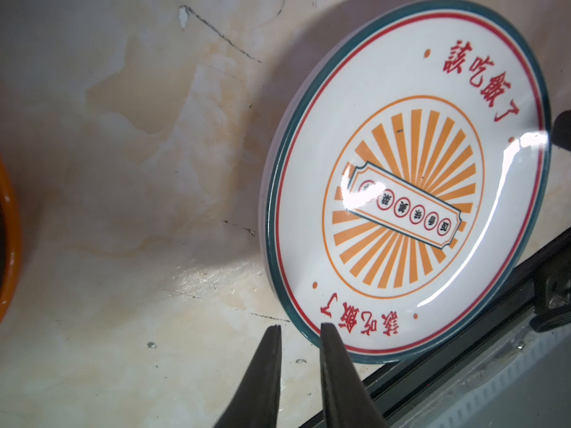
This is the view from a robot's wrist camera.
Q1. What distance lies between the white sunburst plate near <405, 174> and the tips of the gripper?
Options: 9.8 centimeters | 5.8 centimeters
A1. 9.8 centimeters

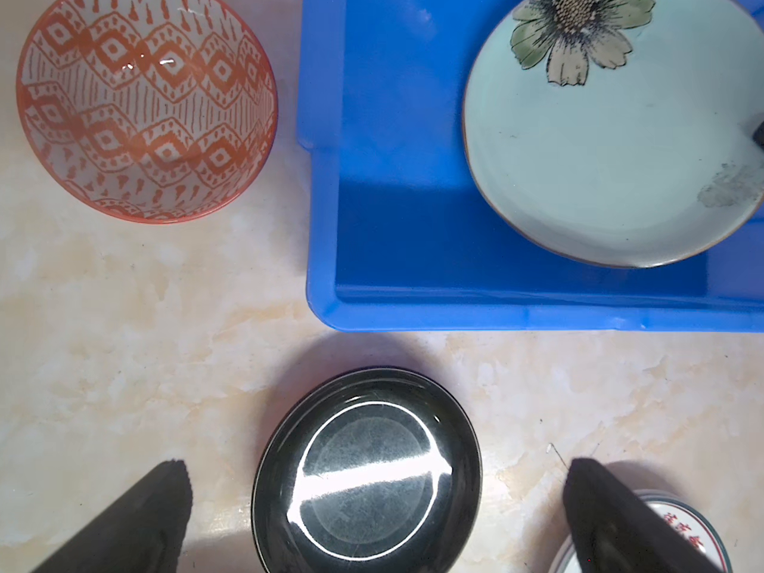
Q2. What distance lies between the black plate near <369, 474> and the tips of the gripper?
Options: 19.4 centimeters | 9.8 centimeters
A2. 19.4 centimeters

